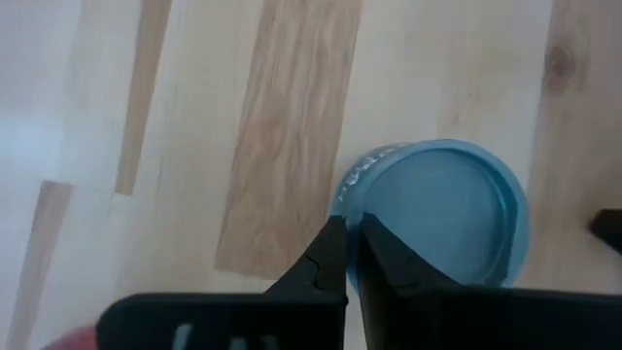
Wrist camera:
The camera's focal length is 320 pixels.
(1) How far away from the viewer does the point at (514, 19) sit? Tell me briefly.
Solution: From where the picture was taken, the point at (514, 19) is about 13.5 cm away.
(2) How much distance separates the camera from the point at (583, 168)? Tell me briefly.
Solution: In this image, the depth of the point at (583, 168) is roughly 13.0 cm.
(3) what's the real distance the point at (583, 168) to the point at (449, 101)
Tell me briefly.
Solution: The point at (583, 168) and the point at (449, 101) are 6.2 cm apart.
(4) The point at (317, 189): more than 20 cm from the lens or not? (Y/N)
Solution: N
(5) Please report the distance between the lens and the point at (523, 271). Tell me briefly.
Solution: The point at (523, 271) appears at a camera distance of 12.8 cm.
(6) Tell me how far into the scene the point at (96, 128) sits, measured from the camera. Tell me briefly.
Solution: The camera is separated from the point at (96, 128) by 13.7 cm.
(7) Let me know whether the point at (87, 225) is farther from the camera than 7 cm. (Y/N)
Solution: Y
